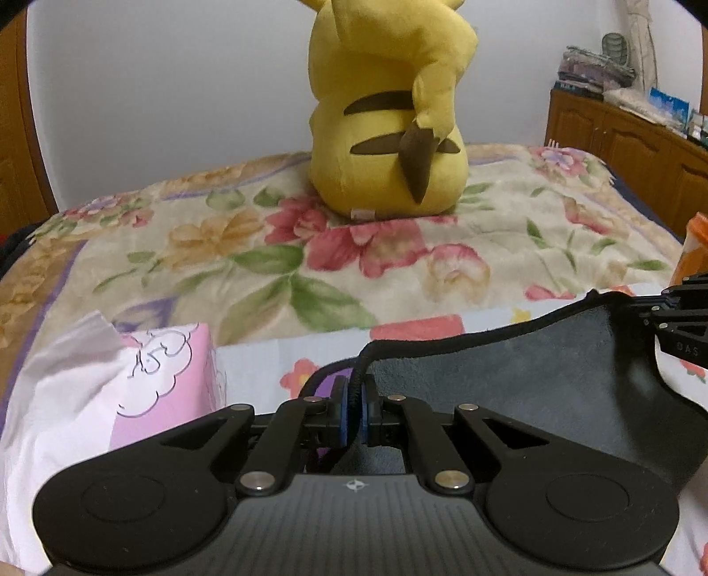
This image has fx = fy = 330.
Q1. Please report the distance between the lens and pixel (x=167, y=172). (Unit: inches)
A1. 44.7 inches

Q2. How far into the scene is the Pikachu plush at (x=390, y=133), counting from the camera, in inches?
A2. 13.8 inches

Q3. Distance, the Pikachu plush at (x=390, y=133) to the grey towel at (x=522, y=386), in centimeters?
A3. 30.8 centimeters

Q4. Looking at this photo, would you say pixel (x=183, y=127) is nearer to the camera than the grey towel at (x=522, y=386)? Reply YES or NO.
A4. NO

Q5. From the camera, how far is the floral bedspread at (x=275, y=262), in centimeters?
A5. 35.2 centimeters

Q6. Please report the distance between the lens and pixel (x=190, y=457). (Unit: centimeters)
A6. 6.3 centimeters

